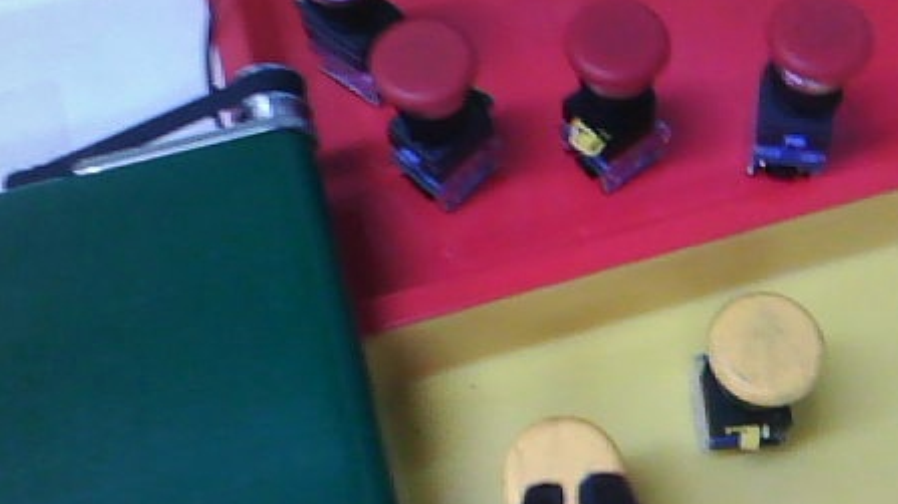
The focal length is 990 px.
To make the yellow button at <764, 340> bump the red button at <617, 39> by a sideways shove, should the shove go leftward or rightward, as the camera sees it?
leftward
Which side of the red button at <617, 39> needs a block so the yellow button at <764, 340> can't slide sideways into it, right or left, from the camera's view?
right
